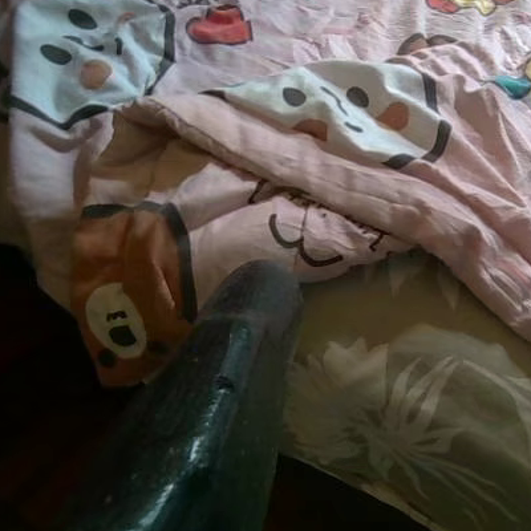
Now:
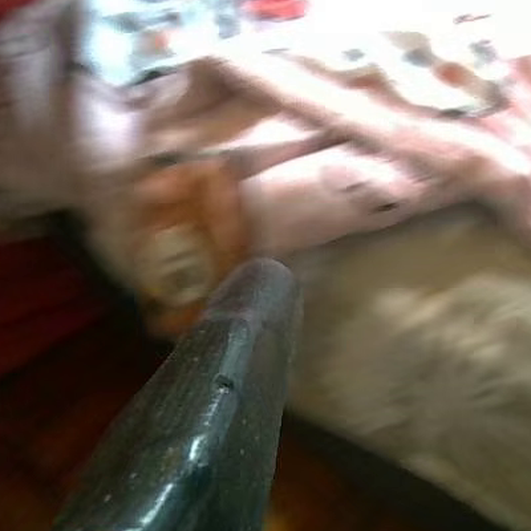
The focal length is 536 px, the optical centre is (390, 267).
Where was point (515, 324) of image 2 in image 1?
[462, 373]
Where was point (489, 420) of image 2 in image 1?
[437, 462]
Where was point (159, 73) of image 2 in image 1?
[98, 110]
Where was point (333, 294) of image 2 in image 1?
hidden
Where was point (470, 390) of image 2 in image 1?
[419, 436]
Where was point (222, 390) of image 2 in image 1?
on the gripper
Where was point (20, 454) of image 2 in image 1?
out of view
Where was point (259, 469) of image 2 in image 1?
on the gripper
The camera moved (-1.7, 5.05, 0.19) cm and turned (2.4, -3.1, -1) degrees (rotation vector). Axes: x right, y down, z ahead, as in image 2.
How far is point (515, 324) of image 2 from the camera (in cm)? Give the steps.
In image 1: (462, 373)
Lens distortion: small
Without the rotation = (462, 373) rotated by (-2.4, 3.1, 1) degrees = (490, 399)
Shift in y = 399 - 324 = 75 px
Pixels from centre = 399 - 267 = 132 px
Depth = (focal length * move down - pixels from centre * move ahead) / shift = (536 * 5.05 - 132 * 0.19) / 75 = (2706.8 - 25.08) / 75 = 2681.72 / 75 = 35.8 cm
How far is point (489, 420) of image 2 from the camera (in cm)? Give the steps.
In image 1: (437, 462)
Lens distortion: small
Without the rotation = (437, 462) rotated by (-2.4, 3.1, 1) degrees = (464, 490)
Shift in y = 490 - 420 = 70 px
Pixels from centre = 490 - 267 = 223 px
Depth = (focal length * move down - pixels from centre * move ahead) / shift = (536 * 5.05 - 223 * 0.19) / 70 = (2706.8 - 42.37) / 70 = 2664.43 / 70 = 38.1 cm
